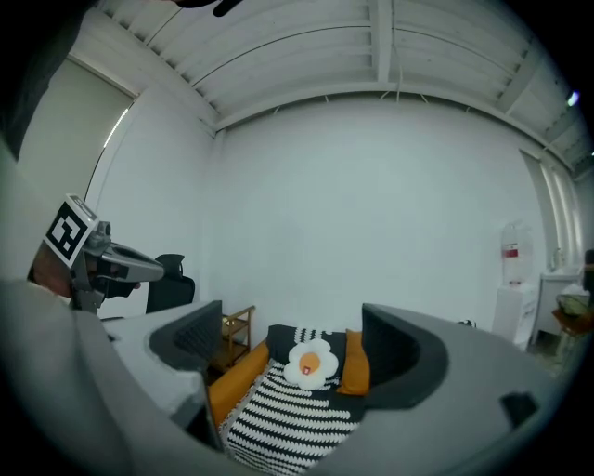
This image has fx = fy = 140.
Distance (point (406, 188), the white flower pillow near (311, 363)): 129.3cm
the white flower pillow near (311, 363) depth estimate: 66.5cm
dist point (342, 331) to point (411, 267): 61.1cm
point (251, 345) distance from viewpoint: 97.0cm
lens-to-point (406, 188) distance: 78.8cm
point (284, 358) depth from viewpoint: 76.8cm
point (160, 223) depth (from camera): 92.3cm
